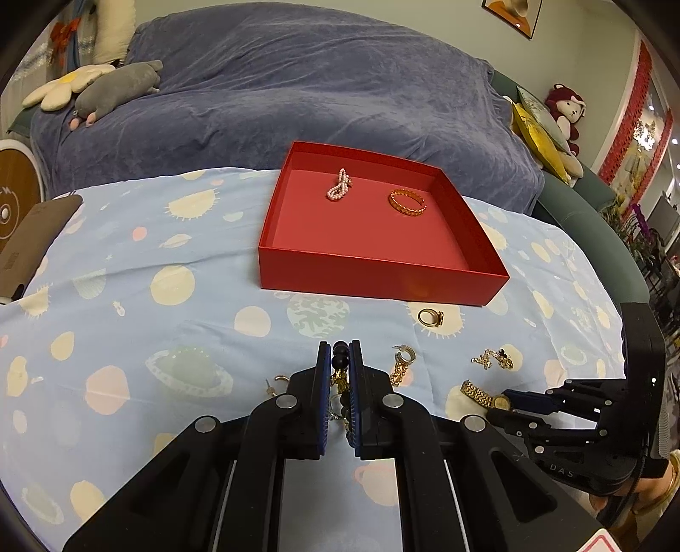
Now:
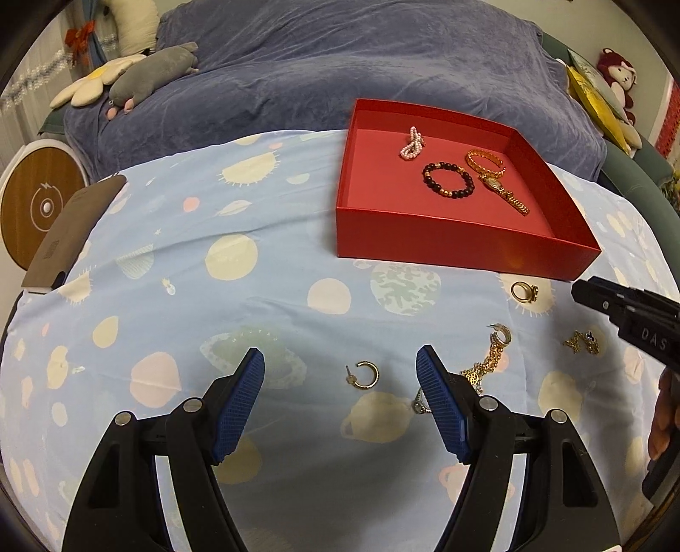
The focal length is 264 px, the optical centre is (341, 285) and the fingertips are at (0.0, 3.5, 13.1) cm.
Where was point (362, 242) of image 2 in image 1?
[282, 276]
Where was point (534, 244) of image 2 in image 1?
[442, 276]
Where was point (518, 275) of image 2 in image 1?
[427, 302]
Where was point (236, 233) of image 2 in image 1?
[177, 264]
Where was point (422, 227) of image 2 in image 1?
[334, 264]
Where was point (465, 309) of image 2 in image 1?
[371, 333]
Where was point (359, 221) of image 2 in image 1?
[278, 259]
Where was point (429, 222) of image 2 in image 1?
[340, 259]
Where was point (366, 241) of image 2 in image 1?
[285, 275]
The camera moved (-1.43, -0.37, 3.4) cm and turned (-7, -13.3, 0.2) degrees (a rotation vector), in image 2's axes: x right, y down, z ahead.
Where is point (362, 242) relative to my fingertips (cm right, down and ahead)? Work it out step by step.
Match in image 1: (282, 276)
Lens distortion: too large to triangulate
Depth ≈ 18.0 cm
Right of the camera = (x - centre x) * depth / focal length = (362 - 341) * 18.0 / 264 = 1.4 cm
Down from the camera = (y - centre y) * depth / focal length = (242 - 285) * 18.0 / 264 = -2.9 cm
Offset = (right, down, depth) - fingertips = (1.4, -2.9, 18.0) - (0.0, 3.5, 13.1) = (1.4, -6.4, 4.9) cm
Between the fingers? no
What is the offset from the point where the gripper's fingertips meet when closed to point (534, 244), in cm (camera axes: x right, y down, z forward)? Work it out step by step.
Match in image 1: (442, 276)
Lens distortion: too large to triangulate
Depth ≈ 16.1 cm
Right of the camera ≈ 14.8 cm
Down from the camera ≈ -3.1 cm
Offset = (right, down, depth) - fingertips = (14.8, -3.1, 16.1) - (0.0, 3.5, 13.1) = (14.8, -6.6, 3.0) cm
Between the fingers? no
